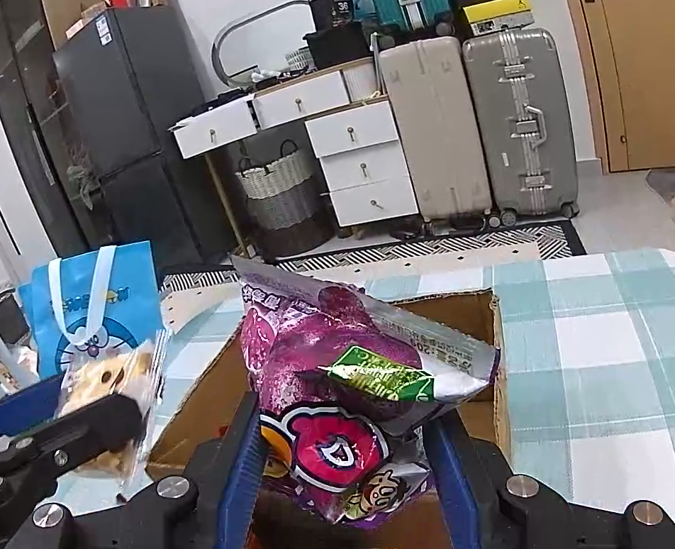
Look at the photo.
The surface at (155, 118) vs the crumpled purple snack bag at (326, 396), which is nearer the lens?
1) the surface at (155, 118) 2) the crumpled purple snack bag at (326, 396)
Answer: 2)
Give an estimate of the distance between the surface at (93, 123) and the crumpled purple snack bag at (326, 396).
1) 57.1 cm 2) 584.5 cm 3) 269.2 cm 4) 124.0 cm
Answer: 3)
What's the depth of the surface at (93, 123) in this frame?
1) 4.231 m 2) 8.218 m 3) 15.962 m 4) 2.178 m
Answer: 4)
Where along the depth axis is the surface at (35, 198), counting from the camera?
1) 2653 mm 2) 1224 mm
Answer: 1)
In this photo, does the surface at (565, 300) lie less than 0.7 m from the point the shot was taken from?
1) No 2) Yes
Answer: 2)
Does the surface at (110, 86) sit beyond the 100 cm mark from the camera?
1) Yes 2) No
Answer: 1)
